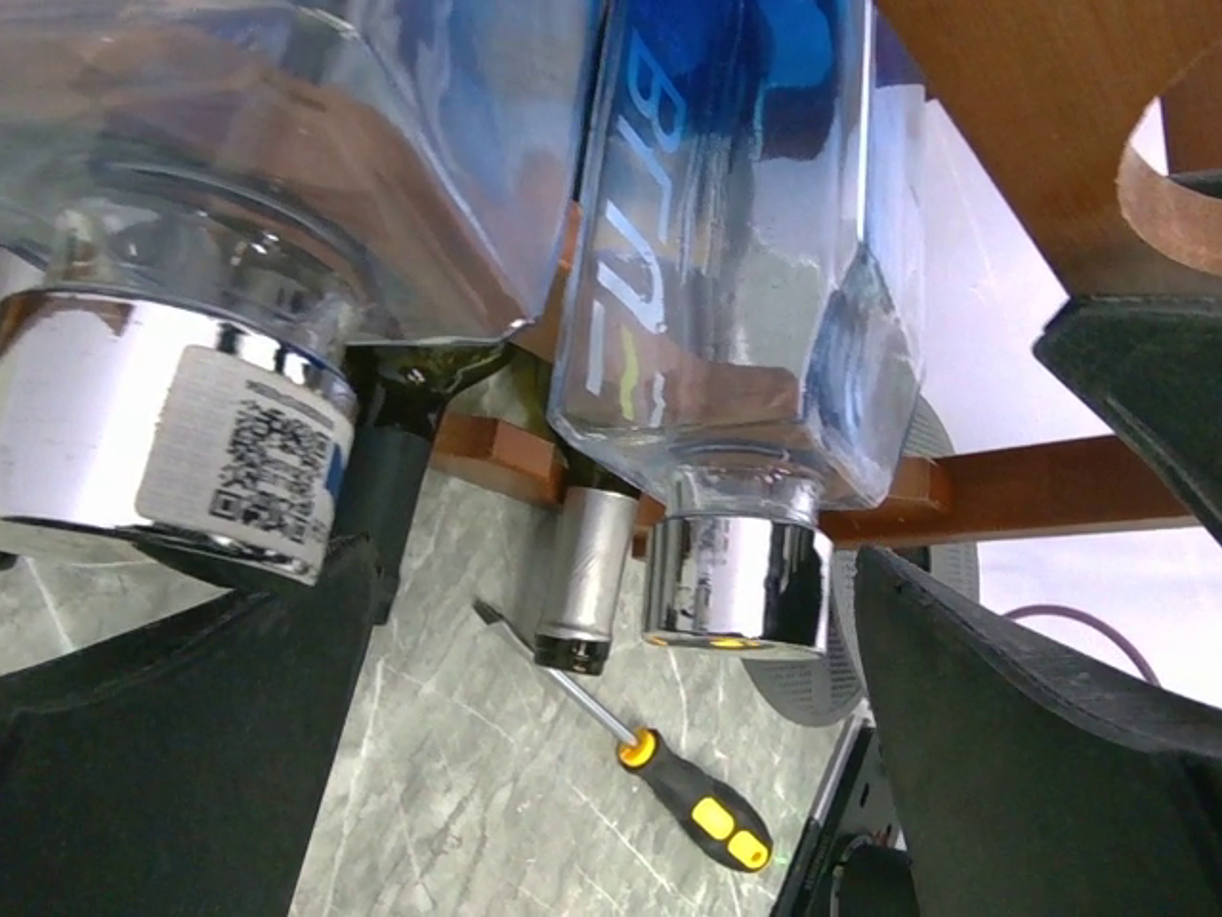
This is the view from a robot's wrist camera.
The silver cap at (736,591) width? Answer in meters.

0.032 m, roughly.

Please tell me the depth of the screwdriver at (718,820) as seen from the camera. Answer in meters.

The screwdriver at (718,820) sits about 0.369 m away.

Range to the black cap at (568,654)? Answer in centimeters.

It's about 30.0 cm away.

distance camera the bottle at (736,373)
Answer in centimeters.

Maybe 13.9 cm.

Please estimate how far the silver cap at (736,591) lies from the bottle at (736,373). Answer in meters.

0.037 m or so.

